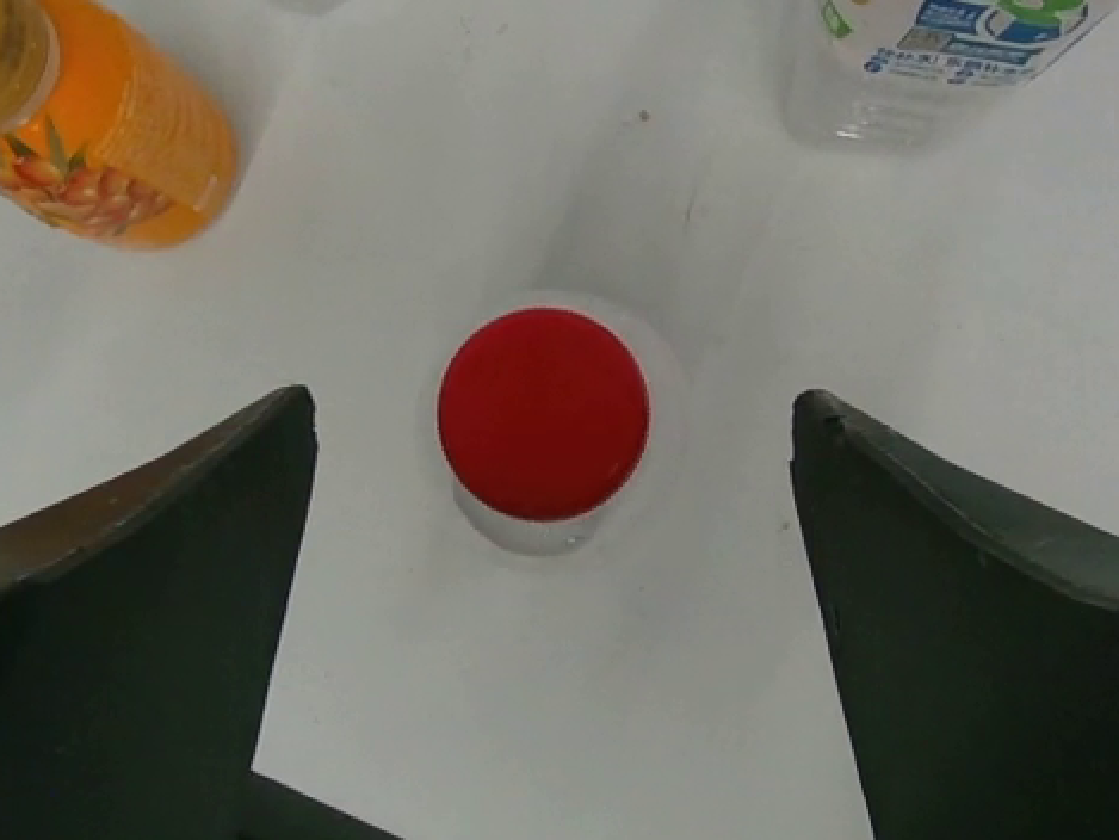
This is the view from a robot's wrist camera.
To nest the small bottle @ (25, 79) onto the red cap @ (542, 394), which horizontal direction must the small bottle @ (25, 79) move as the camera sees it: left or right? right
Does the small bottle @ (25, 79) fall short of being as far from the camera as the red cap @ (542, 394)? no
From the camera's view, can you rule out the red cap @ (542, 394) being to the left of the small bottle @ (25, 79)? yes
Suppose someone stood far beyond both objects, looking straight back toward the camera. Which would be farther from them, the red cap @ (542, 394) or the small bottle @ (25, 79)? the red cap
